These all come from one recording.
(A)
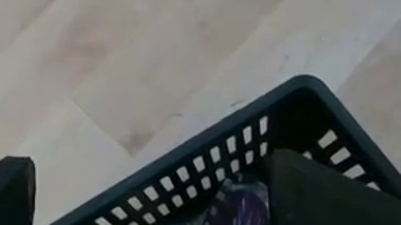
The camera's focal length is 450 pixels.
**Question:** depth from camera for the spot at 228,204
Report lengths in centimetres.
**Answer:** About 18.5 cm

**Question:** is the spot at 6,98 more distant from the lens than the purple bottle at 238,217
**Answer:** Yes

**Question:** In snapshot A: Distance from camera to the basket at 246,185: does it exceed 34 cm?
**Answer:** No

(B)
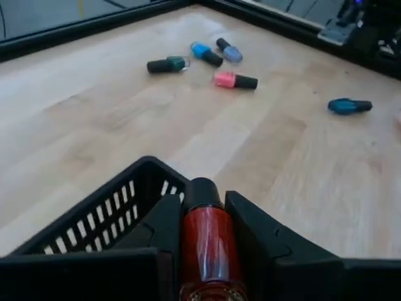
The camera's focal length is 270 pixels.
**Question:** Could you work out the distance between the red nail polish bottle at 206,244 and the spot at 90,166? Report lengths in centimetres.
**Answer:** About 18.5 cm

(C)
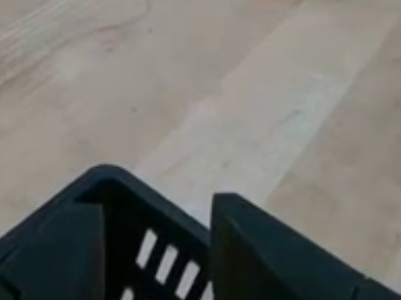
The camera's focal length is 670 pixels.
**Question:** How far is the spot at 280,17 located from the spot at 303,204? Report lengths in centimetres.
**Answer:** About 12.3 cm

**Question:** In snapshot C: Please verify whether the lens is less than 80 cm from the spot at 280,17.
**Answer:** Yes

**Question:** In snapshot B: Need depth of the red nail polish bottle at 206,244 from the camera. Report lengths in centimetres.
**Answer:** About 7.5 cm

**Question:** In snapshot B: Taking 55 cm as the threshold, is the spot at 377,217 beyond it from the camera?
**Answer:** No

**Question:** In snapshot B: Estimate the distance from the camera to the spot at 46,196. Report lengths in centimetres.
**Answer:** About 19.9 cm

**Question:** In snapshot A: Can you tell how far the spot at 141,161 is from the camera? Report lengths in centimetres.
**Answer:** About 21.1 cm

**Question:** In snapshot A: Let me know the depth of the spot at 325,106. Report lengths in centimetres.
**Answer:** About 16.0 cm

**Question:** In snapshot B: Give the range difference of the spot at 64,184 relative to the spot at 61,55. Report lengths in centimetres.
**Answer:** About -14.4 cm

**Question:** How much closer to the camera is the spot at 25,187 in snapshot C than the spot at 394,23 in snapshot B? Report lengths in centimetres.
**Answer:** 27.0 cm

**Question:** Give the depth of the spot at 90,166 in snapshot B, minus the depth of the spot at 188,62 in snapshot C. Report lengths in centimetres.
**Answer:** -7.3 cm

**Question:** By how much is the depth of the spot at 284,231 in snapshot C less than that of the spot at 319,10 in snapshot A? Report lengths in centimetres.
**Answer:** 13.7 cm

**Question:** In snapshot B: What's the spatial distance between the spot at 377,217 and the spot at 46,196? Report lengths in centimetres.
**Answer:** About 28.9 cm

